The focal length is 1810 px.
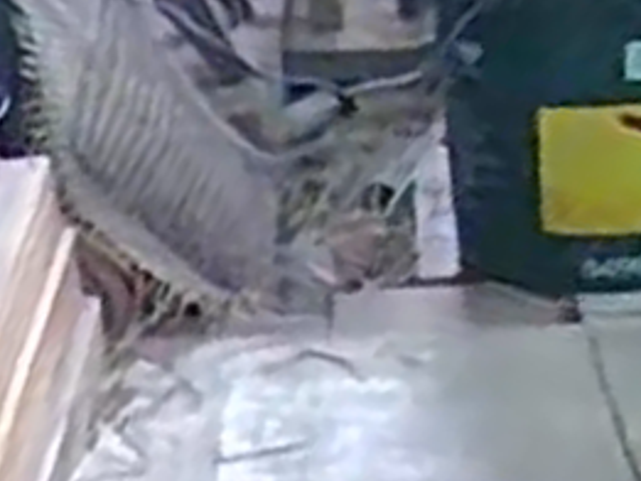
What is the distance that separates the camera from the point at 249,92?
2.129 m

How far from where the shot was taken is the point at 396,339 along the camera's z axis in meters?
1.498

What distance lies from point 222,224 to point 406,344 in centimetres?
33.7

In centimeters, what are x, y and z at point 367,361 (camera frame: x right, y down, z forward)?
(3.6, 9.7, 146.2)

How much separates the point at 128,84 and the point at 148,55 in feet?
0.513

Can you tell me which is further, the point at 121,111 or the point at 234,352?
the point at 121,111

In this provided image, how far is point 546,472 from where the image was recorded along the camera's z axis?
130.7 cm

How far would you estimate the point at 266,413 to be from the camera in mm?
1383

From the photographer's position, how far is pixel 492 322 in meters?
1.544

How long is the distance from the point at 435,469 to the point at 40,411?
0.955 ft

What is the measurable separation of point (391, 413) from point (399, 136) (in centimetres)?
75.0

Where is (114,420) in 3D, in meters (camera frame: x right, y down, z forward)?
(-0.157, 0.138, 1.381)

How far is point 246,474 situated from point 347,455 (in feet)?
0.253

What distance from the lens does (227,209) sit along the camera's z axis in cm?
176.8

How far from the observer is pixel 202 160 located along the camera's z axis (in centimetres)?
177.5

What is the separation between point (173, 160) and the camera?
174.7cm

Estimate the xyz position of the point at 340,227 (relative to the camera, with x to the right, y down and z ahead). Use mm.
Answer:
(21, -15, 2008)

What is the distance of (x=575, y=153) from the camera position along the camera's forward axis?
166.8cm

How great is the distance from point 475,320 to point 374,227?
0.432 metres
